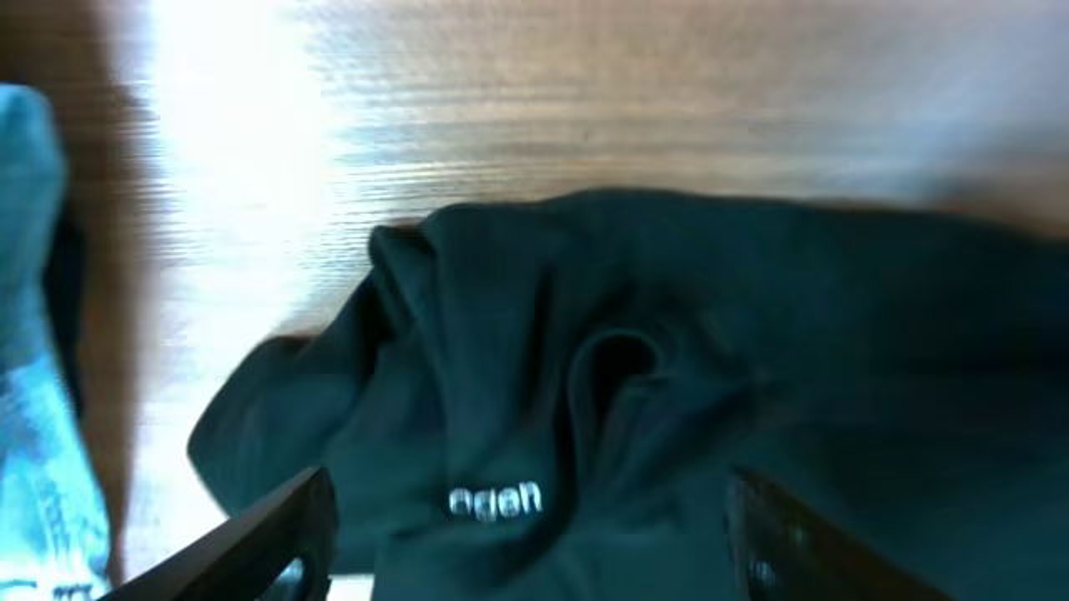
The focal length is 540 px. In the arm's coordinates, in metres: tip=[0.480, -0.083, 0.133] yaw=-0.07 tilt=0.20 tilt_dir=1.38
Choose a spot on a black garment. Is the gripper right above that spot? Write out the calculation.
Black garment: at (598, 344)
Where the gripper would land: (526, 339)
Gap right in the picture ≈ 0.024 m
Gap up in the picture ≈ -0.004 m
Picture right, in the arm's axes = (cos(yaw), sin(yaw)) = (cos(-0.07), sin(-0.07)) = (0.998, -0.070)
Picture up, in the arm's axes = (-sin(yaw), cos(yaw)) = (0.070, 0.998)
Move = gap right × picture right + gap up × picture up = 0.024 × (0.998, -0.070) + (-0.004) × (0.070, 0.998) = (0.024, -0.006) m
New position = tip + move = (0.480, -0.083) + (0.024, -0.006) = (0.504, -0.089) m
Length of the move = √(0.024² + (-0.006)²) = 0.025 m
Lined up (within 0.02 m)? 0.025 ≥ 0.02, so no
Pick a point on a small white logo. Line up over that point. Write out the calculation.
Small white logo: at (510, 501)
Where the gripper would land: (526, 339)
Gap right in the picture ≈ -0.006 m
Gap up in the picture ≈ -0.050 m
Picture right, in the arm's axes = (cos(yaw), sin(yaw)) = (cos(-0.07), sin(-0.07)) = (0.998, -0.070)
Picture up, in the arm's axes = (-sin(yaw), cos(yaw)) = (0.070, 0.998)
Move = gap right × picture right + gap up × picture up = -0.006 × (0.998, -0.070) + (-0.050) × (0.070, 0.998) = (-0.009, -0.049) m
New position = tip + move = (0.480, -0.083) + (-0.009, -0.049) = (0.471, -0.132) m
Length of the move = √((-0.009)² + (-0.049)²) = 0.050 m
Lined up before the move (within 0.02 m)? 0.050 ≥ 0.02, so no
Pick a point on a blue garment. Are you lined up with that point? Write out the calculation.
Blue garment: at (54, 516)
Where the gripper would land: (526, 339)
Gap right in the picture ≈ -0.202 m
Gap up in the picture ≈ -0.094 m
Picture right, in the arm's axes = (cos(yaw), sin(yaw)) = (cos(-0.07), sin(-0.07)) = (0.998, -0.070)
Picture up, in the arm's axes = (-sin(yaw), cos(yaw)) = (0.070, 0.998)
Move = gap right × picture right + gap up × picture up = -0.202 × (0.998, -0.070) + (-0.094) × (0.070, 0.998) = (-0.208, -0.080) m
New position = tip + move = (0.480, -0.083) + (-0.208, -0.080) = (0.272, -0.163) m
Length of the move = √((-0.208)² + (-0.080)²) = 0.223 m
Lined up (within 0.02 m)? 0.223 ≥ 0.02, so no
